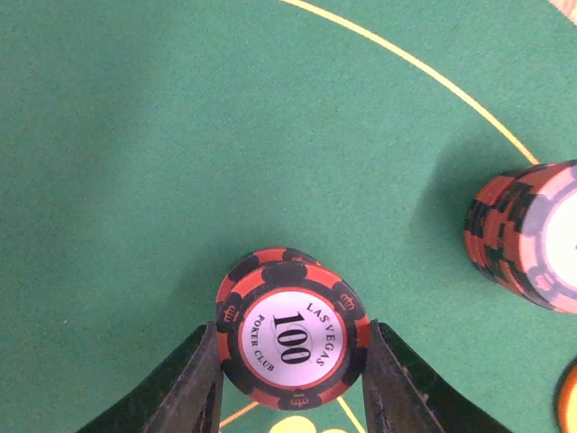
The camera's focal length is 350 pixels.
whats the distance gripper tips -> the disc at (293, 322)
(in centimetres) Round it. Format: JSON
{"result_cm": 1}
